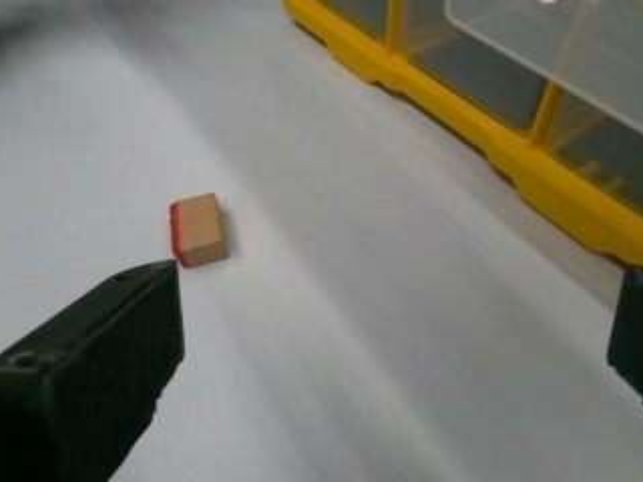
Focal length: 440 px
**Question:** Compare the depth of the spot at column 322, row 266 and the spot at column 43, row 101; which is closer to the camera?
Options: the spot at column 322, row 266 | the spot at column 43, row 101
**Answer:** the spot at column 322, row 266

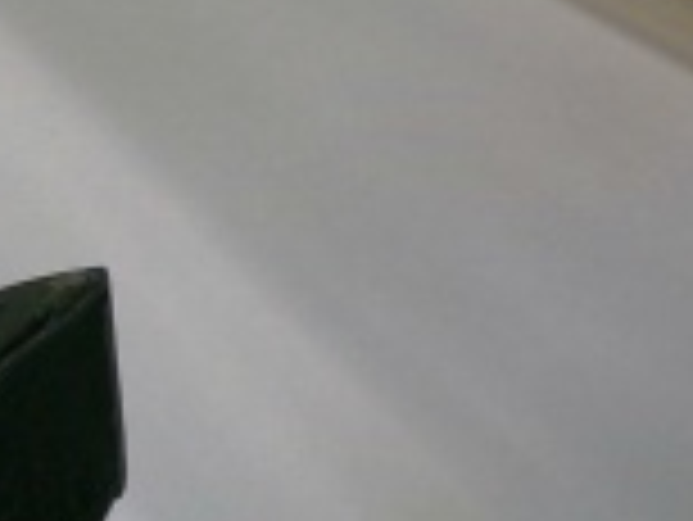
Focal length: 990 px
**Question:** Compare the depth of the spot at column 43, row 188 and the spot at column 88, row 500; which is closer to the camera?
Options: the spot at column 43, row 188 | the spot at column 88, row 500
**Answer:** the spot at column 88, row 500

